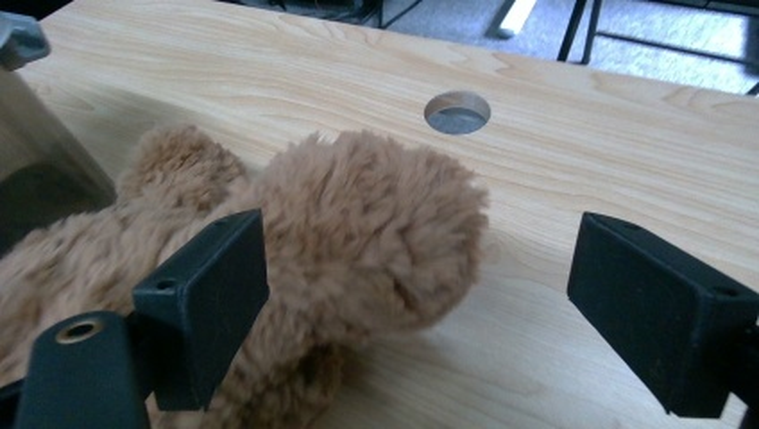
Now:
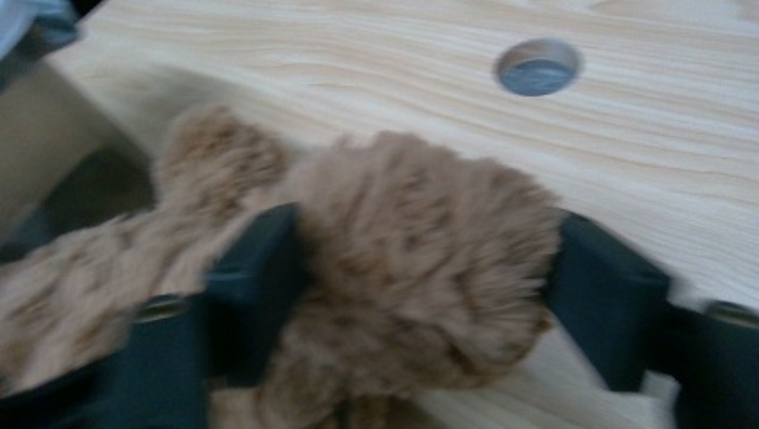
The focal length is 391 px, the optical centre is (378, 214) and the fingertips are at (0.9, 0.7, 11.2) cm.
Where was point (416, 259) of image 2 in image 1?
[369, 220]
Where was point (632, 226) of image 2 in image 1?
[529, 234]
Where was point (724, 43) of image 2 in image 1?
[586, 106]
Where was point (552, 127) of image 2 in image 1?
[469, 159]
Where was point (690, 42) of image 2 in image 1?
[565, 102]
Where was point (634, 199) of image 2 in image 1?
[529, 214]
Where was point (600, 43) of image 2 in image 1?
[504, 98]
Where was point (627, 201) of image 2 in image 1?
[525, 215]
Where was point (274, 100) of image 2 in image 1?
[229, 127]
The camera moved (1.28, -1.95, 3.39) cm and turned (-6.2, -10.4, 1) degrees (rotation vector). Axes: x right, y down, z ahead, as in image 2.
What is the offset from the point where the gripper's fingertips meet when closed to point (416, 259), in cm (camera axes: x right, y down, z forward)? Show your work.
In image 1: (369, 220)
Lens distortion: small
Corrected for the turn = (369, 220) rotated by (6.2, 10.4, -1) degrees = (440, 177)
Parallax in y = 177 - 259 = -82 px
Pixels from centre = 177 - 214 = -37 px
Depth = (focal length * move down - pixels from centre * move ahead) / parallax = (391 * (-1.95) - (-37) * 3.39) / (-82) = (-762.45 - (-125.43)) / (-82) = -637.02 / (-82) = 7.8 cm
Right of the camera = (x - centre x) * depth / focal length = (416 - 378) * 7.8 / 391 = 0.8 cm
Down from the camera = (y - centre y) * depth / focal length = (259 - 214) * 7.8 / 391 = 0.9 cm
Offset = (right, down, depth) - fingertips = (0.8, 0.9, 7.8) - (0.9, 0.7, 11.2) = (-0.1, 0.2, -3.4) cm
Between the fingers? maybe
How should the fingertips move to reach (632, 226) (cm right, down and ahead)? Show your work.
In image 1: (529, 234)
Lens distortion: small
Corrected for the turn = (529, 234) rotated by (6.2, 10.4, -1) degrees = (618, 188)
Parallax in y = 188 - 226 = -38 px
Pixels from centre = 188 - 214 = -26 px
Depth = (focal length * move down - pixels from centre * move ahead) / parallax = (391 * (-1.95) - (-26) * 3.39) / (-38) = (-762.45 - (-88.14)) / (-38) = -674.31 / (-38) = 17.7 cm
Right of the camera = (x - centre x) * depth / focal length = (632 - 378) * 17.7 / 391 = 11.5 cm
Down from the camera = (y - centre y) * depth / focal length = (226 - 214) * 17.7 / 391 = 0.5 cm
Offset = (right, down, depth) - fingertips = (11.5, 0.5, 17.7) - (0.9, 0.7, 11.2) = (10.6, -0.2, 6.5) cm
Between the fingers? no
